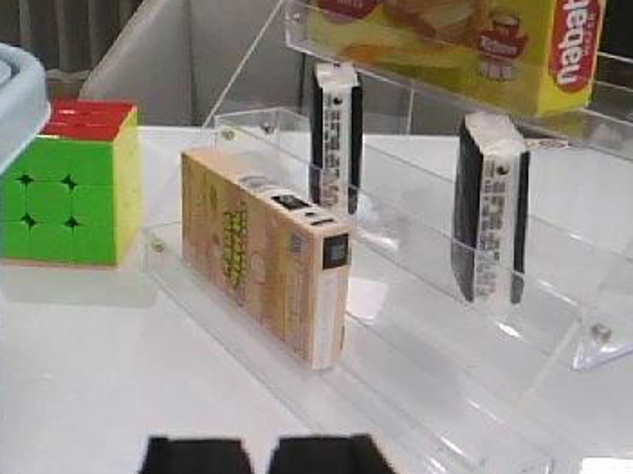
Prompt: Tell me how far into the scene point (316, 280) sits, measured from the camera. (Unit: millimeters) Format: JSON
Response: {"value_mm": 462}

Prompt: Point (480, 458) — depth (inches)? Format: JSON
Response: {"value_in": 17.1}

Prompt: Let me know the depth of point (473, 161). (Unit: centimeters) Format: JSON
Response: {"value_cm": 39.9}

